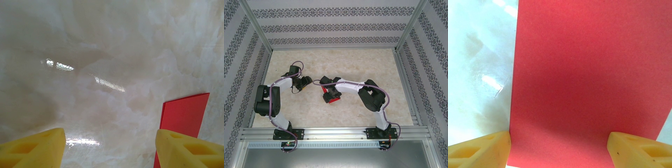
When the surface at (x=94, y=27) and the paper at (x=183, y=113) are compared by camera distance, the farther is the paper at (x=183, y=113).
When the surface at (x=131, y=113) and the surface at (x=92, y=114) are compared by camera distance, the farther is the surface at (x=131, y=113).
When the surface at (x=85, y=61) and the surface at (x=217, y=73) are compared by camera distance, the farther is the surface at (x=217, y=73).
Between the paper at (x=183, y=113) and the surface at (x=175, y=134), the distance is 5.1 inches.
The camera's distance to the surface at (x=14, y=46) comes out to 3.1 inches.
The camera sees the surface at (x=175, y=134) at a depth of 3.2 inches.
